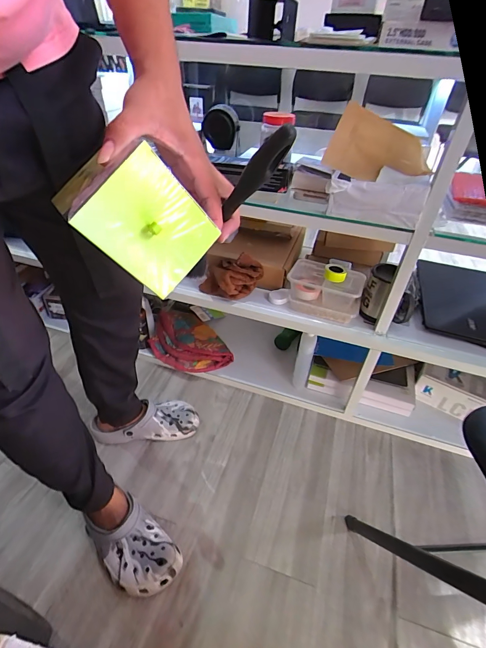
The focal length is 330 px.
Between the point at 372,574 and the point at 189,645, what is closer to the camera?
the point at 189,645

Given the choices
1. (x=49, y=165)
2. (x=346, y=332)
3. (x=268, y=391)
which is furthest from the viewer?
(x=268, y=391)

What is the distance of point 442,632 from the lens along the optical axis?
581 millimetres

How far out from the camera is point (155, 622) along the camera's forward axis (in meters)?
0.576

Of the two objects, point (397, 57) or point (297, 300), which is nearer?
point (397, 57)

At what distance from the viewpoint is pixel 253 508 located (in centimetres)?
74.0

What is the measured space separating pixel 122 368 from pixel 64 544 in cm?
36.9

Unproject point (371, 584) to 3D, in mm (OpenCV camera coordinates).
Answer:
(246, 500, 630)

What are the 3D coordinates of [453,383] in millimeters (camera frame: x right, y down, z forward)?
(575, 162, 895)

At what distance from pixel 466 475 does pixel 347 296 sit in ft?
1.647

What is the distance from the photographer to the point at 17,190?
1.266 feet

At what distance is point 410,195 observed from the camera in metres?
0.503

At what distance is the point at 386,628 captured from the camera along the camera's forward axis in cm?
58.4

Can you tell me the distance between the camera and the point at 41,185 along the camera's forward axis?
397 mm

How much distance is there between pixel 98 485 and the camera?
63.3 centimetres

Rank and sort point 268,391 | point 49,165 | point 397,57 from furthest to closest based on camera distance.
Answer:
point 268,391, point 397,57, point 49,165

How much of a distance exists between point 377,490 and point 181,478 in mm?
477

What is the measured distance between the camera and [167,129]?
0.966 ft

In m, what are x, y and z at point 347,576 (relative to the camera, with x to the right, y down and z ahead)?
(0.207, 0.498, 0.647)

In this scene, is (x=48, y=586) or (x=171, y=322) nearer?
(x=48, y=586)

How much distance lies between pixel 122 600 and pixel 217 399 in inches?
19.38

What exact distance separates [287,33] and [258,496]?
35.18 inches

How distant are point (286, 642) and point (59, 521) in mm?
497
